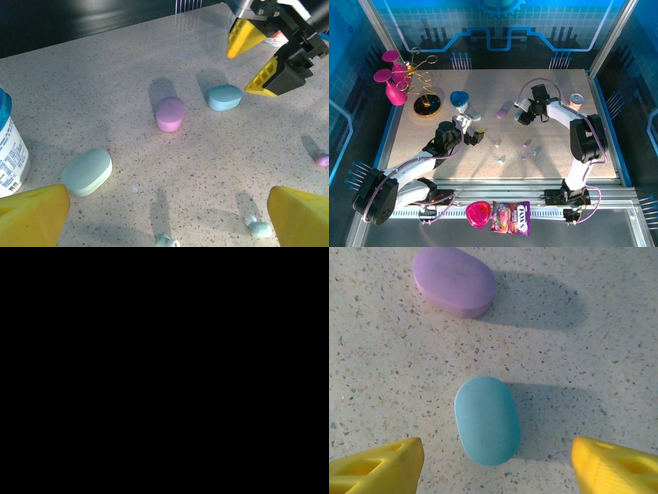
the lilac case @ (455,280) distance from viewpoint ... 0.137m.
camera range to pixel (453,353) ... 0.157m.
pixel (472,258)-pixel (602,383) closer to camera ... Pixel (472,258).
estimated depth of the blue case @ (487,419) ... 0.130m.
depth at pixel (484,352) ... 0.162m.
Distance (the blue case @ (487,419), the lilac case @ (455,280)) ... 0.096m.
